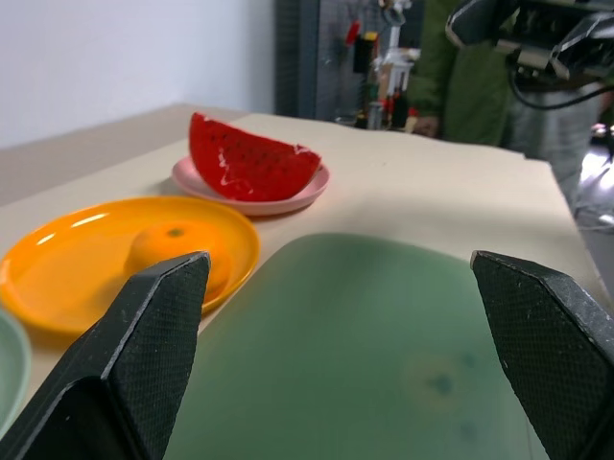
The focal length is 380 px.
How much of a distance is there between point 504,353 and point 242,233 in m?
0.287

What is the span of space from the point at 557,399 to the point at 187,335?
0.243 ft

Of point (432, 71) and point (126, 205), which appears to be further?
point (432, 71)

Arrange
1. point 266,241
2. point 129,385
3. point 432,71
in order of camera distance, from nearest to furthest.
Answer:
point 129,385 < point 266,241 < point 432,71

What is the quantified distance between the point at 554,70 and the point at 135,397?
0.286 m

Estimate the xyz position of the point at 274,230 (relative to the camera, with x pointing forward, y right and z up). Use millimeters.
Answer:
(387, -33, 2)

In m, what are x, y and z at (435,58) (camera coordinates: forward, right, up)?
(0.959, 0.324, 0.443)

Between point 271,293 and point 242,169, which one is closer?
point 271,293

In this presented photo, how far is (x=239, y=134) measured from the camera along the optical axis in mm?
419

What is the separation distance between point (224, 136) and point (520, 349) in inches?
15.39

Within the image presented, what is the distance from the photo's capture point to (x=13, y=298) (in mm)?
249

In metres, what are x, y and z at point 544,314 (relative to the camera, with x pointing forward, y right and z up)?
(0.071, 0.045, -0.016)

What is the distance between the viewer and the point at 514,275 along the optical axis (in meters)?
0.082

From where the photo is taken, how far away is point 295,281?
304 mm

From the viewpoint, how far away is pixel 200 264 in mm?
95

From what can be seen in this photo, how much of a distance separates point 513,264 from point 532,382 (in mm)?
25

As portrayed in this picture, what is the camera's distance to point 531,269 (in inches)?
3.11

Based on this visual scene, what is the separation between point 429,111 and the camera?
100.5 centimetres

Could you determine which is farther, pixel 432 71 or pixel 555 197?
pixel 432 71

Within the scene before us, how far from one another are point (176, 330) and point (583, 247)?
438 millimetres

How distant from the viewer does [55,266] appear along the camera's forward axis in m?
0.298

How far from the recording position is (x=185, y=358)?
0.272 ft

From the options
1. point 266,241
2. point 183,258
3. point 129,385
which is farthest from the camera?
point 266,241
